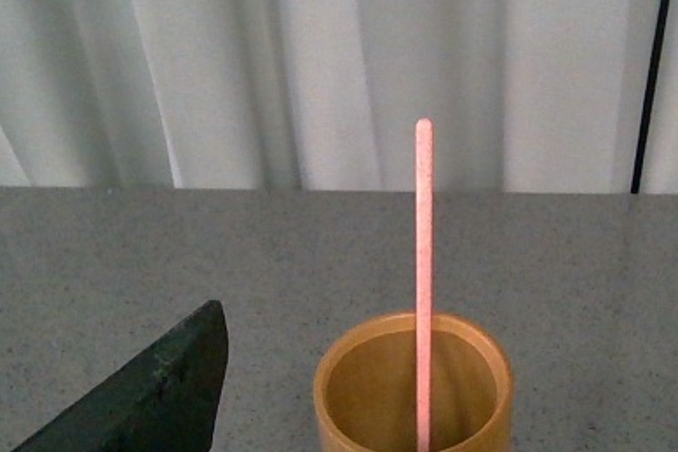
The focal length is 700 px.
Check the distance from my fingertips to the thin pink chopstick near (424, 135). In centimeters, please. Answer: 20.1
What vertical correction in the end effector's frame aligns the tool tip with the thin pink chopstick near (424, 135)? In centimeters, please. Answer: down by 6.8
